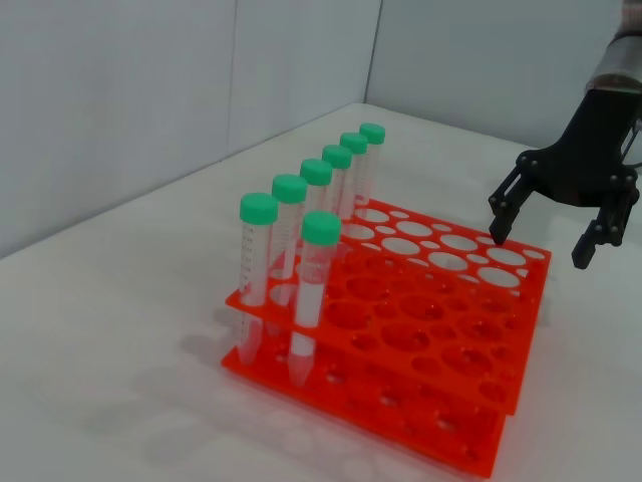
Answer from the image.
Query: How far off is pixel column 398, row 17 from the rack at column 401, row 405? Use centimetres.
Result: 69 cm.
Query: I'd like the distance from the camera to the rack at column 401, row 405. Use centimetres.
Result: 36 cm.
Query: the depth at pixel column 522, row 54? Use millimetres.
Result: 851 mm.
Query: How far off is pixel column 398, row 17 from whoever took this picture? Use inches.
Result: 35 in.
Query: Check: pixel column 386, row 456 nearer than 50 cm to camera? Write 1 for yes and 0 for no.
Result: 1
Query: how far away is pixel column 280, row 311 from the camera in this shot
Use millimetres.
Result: 355 mm.
